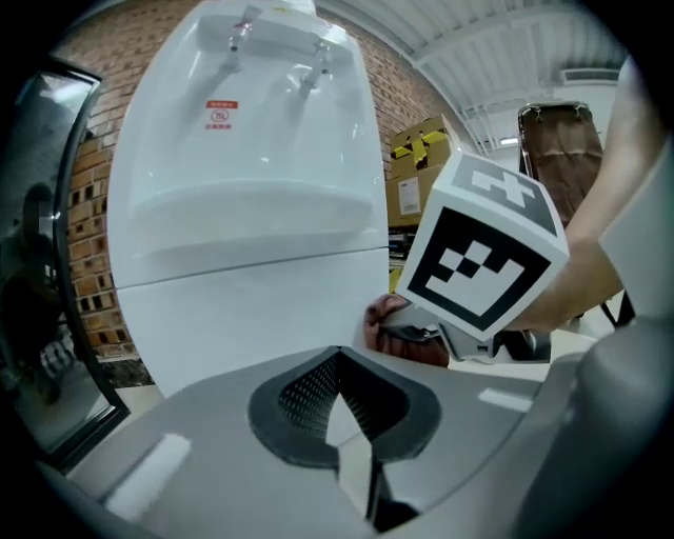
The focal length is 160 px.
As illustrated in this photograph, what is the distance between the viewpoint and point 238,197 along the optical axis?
0.335 feet

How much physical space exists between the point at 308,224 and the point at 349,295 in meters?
0.089

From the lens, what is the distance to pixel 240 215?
0.105m

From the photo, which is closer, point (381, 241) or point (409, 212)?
point (381, 241)

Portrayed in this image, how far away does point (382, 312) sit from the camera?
17.9 centimetres

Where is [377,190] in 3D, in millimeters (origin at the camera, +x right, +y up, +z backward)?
(54, 103, -190)

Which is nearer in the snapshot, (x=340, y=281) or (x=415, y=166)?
(x=340, y=281)

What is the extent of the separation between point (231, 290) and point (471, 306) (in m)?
0.153

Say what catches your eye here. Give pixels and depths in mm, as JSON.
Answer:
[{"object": "dispenser", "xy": [243, 212], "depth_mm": 106}, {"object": "cloth", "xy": [392, 317], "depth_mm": 162}]

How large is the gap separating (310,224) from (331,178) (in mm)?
85

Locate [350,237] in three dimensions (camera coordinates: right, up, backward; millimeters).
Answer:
(16, 34, -168)

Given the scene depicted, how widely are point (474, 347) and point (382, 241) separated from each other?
155 millimetres

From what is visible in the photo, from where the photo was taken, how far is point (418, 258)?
7.0cm

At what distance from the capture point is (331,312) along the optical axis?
165 mm

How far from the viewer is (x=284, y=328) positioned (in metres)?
0.138

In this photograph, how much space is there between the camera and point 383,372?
0.070m

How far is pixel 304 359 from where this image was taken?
0.278 feet

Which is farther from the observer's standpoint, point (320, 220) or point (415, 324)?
point (320, 220)
